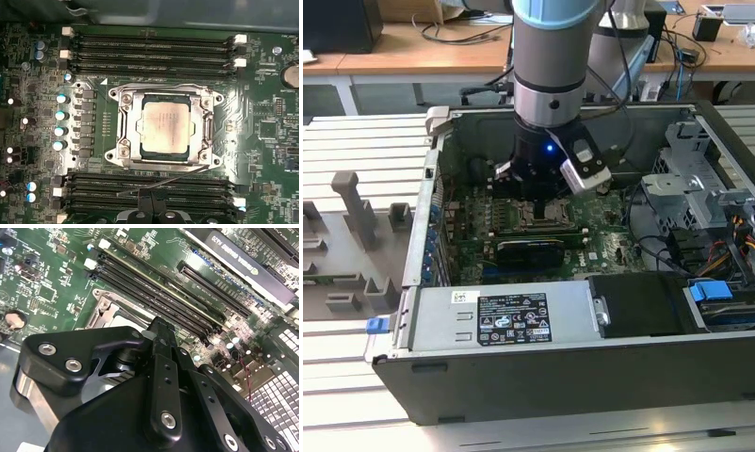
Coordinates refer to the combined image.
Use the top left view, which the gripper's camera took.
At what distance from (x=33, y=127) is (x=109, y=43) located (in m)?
0.10

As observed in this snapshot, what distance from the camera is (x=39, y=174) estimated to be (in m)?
0.21

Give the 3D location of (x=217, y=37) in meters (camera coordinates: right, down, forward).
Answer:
(0.062, -0.069, 0.222)

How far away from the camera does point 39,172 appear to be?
0.693 feet

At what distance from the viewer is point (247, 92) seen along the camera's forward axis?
22.3 cm

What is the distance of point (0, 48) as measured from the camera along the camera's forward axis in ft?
0.70

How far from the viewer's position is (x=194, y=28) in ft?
0.73

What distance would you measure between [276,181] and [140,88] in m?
0.15

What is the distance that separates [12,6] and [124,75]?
0.348 ft

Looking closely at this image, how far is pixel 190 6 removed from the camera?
18.5 centimetres

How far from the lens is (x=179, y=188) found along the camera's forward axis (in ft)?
0.70

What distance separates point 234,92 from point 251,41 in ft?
0.17

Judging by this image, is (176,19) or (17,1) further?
(176,19)

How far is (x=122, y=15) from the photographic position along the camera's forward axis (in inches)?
8.30

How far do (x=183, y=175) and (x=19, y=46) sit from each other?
0.19m

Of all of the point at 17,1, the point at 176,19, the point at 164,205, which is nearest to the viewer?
the point at 164,205

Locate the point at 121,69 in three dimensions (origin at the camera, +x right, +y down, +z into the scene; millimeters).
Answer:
(-25, -38, 216)

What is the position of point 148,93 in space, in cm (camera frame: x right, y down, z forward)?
(0.0, -1.7, 21.3)

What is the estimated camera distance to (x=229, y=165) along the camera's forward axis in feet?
0.72

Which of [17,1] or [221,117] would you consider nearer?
[17,1]

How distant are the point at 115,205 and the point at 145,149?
0.06 m

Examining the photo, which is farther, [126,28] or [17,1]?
[126,28]

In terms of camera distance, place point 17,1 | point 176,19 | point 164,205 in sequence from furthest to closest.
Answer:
point 176,19 → point 17,1 → point 164,205
